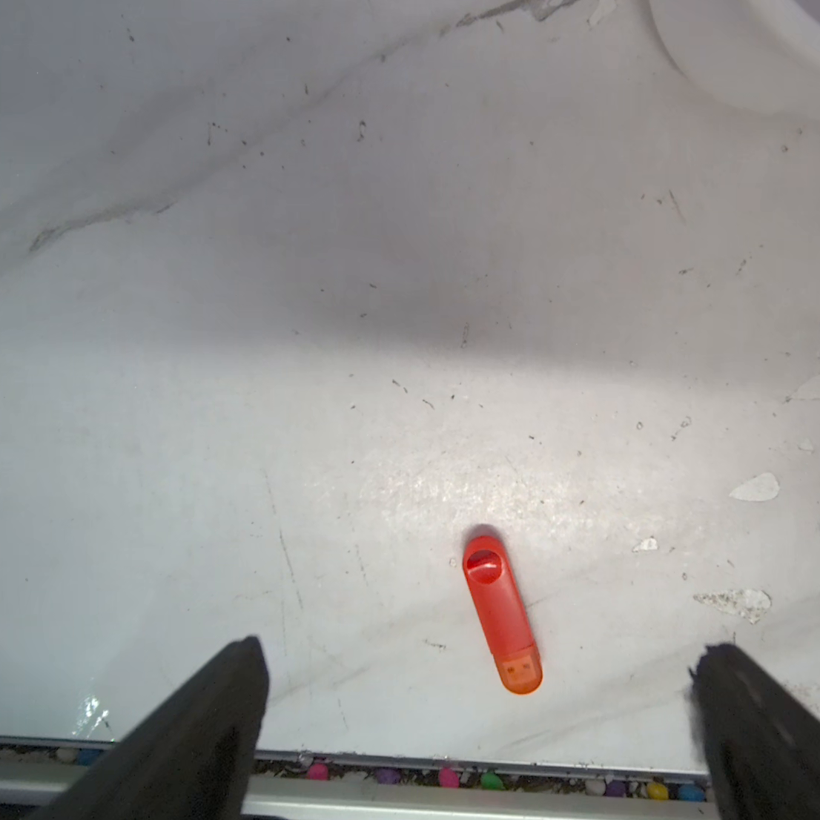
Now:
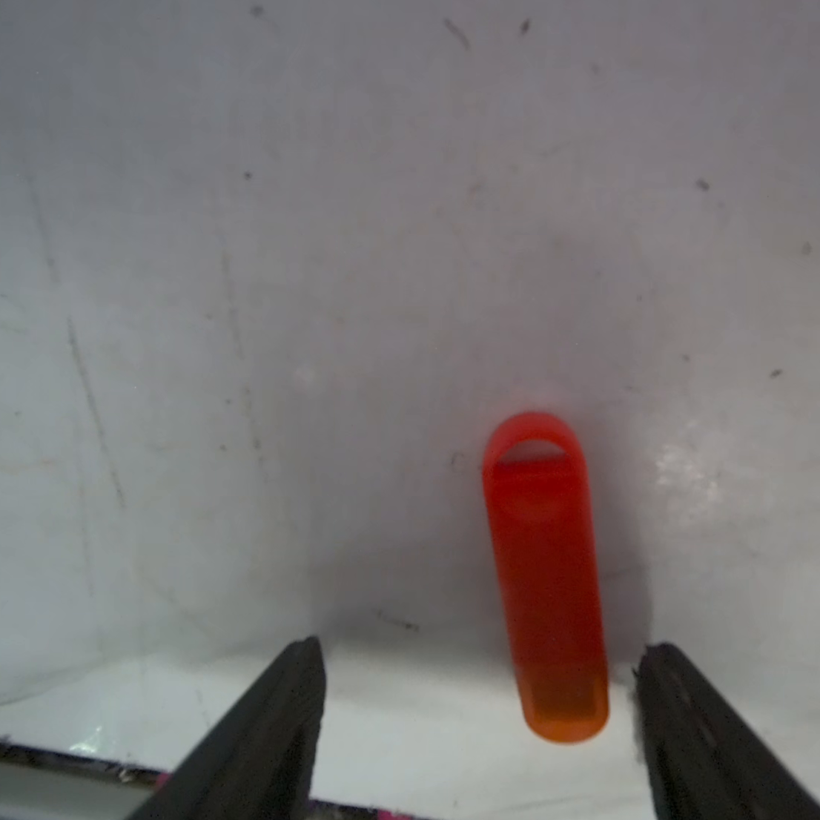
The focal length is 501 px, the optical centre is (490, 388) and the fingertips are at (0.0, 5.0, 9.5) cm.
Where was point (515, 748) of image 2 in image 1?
[504, 707]
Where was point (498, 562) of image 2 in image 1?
[476, 605]
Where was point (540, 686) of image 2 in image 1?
[508, 667]
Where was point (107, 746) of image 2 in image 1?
[290, 741]
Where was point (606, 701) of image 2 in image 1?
[540, 669]
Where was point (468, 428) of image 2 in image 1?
[453, 547]
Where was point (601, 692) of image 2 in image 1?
[537, 665]
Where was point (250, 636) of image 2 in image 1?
[364, 664]
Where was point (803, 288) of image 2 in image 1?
[583, 467]
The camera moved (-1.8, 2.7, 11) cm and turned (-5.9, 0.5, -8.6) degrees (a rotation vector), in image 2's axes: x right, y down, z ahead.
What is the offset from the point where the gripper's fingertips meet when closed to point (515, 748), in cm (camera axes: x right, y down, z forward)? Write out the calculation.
Same point in image 1: (504, 707)
Lens distortion: small, but non-square pixels can throw off triangulation
Depth ~ 11.1 cm
Right of the camera ~ 0.6 cm
Down from the camera ~ 7.5 cm
From the fingertips = (right, down, depth) - fingertips = (0.6, 7.5, 11.1) - (0.0, 5.0, 9.5) = (0.6, 2.5, 1.6) cm
Between the fingers? no
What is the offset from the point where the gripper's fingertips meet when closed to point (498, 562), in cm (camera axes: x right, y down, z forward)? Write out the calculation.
Same point in image 1: (476, 605)
Lens distortion: small, but non-square pixels can throw off triangulation
Depth ~ 8.7 cm
Right of the camera ~ 0.1 cm
Down from the camera ~ 2.8 cm
From the fingertips = (right, down, depth) - fingertips = (0.1, 2.8, 8.7) - (0.0, 5.0, 9.5) = (0.1, -2.2, -0.8) cm
Between the fingers? no
